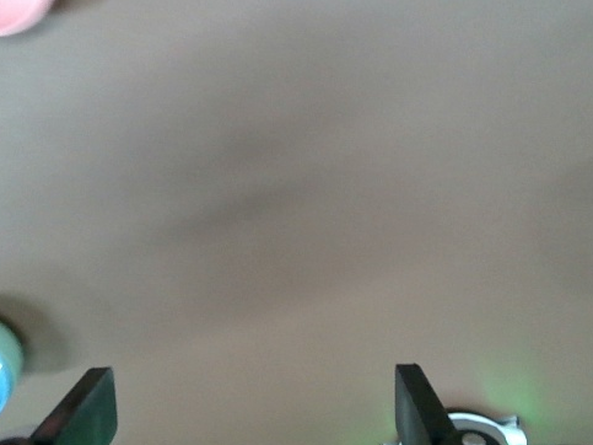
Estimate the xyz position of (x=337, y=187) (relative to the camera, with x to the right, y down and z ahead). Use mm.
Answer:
(41, -36, 483)

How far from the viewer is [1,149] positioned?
0.482 m

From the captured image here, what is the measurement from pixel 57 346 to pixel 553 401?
0.642 meters

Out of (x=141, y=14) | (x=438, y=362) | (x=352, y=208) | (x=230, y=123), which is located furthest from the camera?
(x=438, y=362)

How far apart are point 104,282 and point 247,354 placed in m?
0.195

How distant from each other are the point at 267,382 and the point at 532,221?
14.82 inches

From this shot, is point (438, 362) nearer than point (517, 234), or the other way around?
point (517, 234)

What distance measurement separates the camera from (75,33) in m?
0.419

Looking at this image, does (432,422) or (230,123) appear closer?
(432,422)

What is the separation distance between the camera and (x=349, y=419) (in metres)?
0.655

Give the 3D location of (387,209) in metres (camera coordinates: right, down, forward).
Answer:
(0.094, -0.014, 0.492)

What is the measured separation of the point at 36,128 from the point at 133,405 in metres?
0.401

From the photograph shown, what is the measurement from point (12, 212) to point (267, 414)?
1.351 feet

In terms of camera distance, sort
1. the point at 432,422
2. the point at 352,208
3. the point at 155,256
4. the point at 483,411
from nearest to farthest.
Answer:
the point at 432,422 < the point at 352,208 < the point at 155,256 < the point at 483,411

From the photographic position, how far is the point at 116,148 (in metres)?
0.474

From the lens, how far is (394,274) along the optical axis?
20.98 inches

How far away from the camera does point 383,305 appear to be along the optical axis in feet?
1.820

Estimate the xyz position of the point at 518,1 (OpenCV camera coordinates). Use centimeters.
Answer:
(18.6, -18.5, 38.8)

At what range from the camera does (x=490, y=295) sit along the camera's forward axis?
541 millimetres

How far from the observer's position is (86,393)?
131 mm

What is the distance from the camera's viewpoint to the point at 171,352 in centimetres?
61.1

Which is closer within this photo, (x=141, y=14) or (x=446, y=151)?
(x=141, y=14)

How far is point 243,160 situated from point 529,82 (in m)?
0.275
